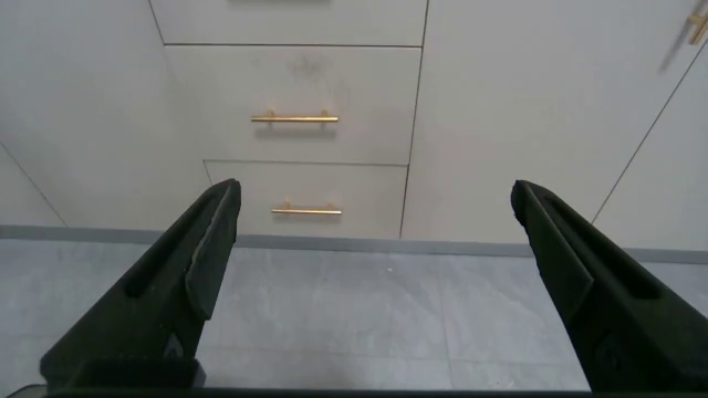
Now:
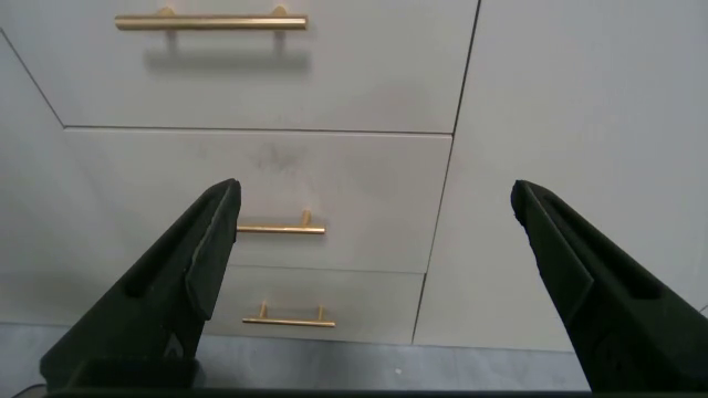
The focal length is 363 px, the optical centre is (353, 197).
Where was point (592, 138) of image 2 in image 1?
[513, 51]
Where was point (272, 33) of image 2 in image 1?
out of view
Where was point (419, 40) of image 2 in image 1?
out of view
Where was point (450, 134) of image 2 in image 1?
[420, 46]
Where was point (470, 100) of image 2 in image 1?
[433, 22]
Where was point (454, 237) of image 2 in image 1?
[427, 132]
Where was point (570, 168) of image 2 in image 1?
[501, 74]
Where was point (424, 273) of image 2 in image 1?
[407, 165]
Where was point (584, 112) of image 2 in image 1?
[506, 31]
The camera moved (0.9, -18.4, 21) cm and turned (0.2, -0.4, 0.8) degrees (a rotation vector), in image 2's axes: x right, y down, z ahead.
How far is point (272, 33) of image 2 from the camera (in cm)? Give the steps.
Same point in image 1: out of view, so can't triangulate
Estimated depth ≈ 32.7 cm
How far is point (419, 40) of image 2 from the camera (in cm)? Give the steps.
Same point in image 1: out of view, so can't triangulate
Estimated depth ≈ 33.0 cm
